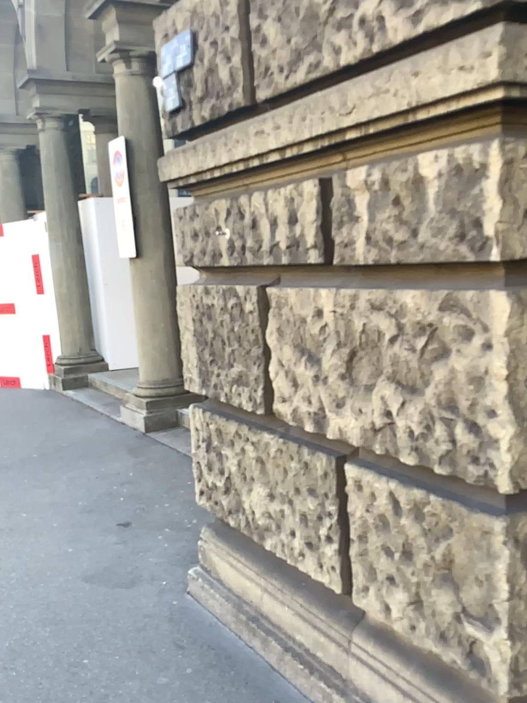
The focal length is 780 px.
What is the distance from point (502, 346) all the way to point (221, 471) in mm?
1649

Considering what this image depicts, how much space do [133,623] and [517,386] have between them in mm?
2124

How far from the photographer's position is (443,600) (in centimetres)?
193

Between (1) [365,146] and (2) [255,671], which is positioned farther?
(2) [255,671]

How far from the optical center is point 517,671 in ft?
5.82

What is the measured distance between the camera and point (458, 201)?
1728 millimetres

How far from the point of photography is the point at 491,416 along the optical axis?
5.65 ft

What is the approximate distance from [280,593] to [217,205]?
1427 millimetres

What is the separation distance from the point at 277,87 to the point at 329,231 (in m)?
0.52

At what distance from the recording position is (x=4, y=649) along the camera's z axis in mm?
3074

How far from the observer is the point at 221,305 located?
2902mm

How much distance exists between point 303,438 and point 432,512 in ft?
2.10

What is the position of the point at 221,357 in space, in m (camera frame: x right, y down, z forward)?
(-0.16, 0.02, 2.96)

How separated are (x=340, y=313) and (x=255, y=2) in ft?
3.40

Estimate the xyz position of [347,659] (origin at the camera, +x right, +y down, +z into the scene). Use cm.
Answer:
(26, 97, 238)

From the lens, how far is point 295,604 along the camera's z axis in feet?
8.81

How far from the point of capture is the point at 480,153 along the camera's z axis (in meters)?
1.71

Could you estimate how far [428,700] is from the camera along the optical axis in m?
2.05

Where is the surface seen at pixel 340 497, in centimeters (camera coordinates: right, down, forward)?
(23, 44, 230)
